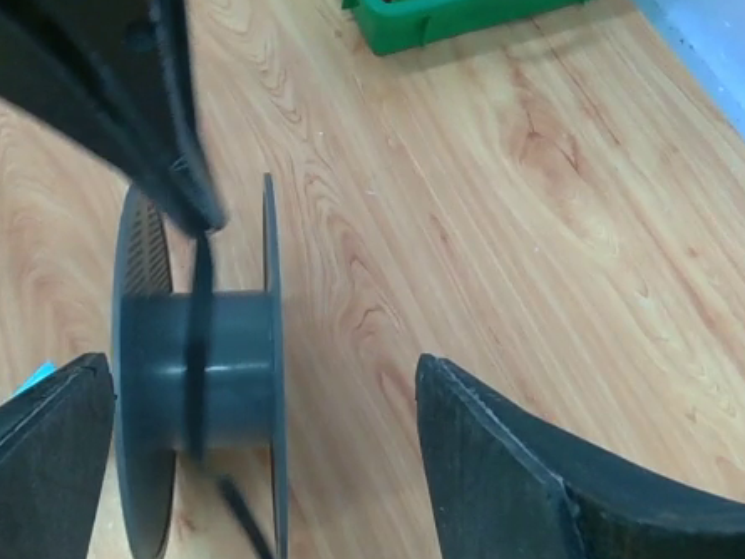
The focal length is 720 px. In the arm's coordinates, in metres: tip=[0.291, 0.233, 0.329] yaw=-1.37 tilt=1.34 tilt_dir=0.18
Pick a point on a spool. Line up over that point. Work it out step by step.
Spool: pixel (218, 360)
Where the gripper would land: (239, 551)
Error right in the picture ≈ -0.010 m
Error up in the picture ≈ 0.067 m
Picture right, in the arm's axes = (cos(yaw), sin(yaw)) = (cos(-1.37), sin(-1.37)) = (0.199, -0.980)
Picture up, in the arm's axes = (-sin(yaw), cos(yaw)) = (0.980, 0.199)
Move = error right * picture right + error up * picture up = -0.010 * (0.199, -0.980) + 0.067 * (0.980, 0.199) = (0.064, 0.023) m
Target = tip + move = (0.291, 0.233) + (0.064, 0.023) = (0.355, 0.256) m
Length of the move = sqrt(0.064^2 + 0.023^2) = 0.068 m
Lined up to begin with (within 0.02 m)? 0.068 >= 0.02, so no
